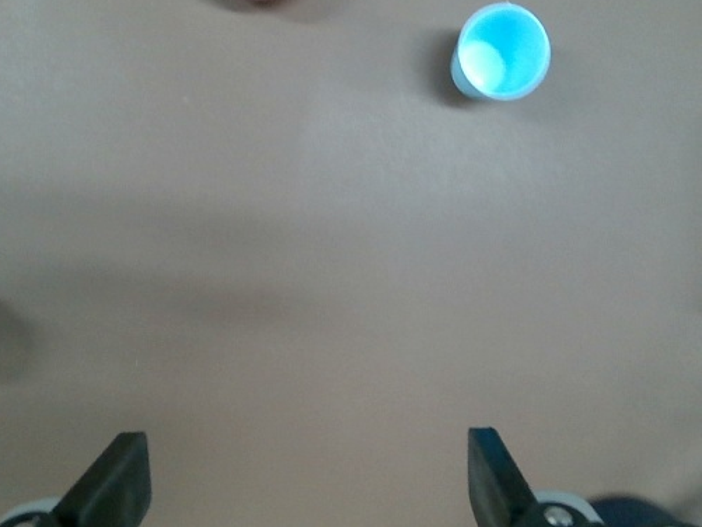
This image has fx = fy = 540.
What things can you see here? A light blue cup, a plain greyish surface, two dark gripper fingers, and a bit of something reddish-brown at the top edge.
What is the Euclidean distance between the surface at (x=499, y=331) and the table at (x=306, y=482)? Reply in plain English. A straight line from the surface at (x=499, y=331) to the table at (x=306, y=482) would be 10.4 in long.
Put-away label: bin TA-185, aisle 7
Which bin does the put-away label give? The label gives bin TA-185.
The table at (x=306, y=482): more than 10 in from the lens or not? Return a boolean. true
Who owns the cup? Can't tell from the photo.
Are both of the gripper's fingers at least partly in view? Yes, part of each finger shows along the bottom edge.
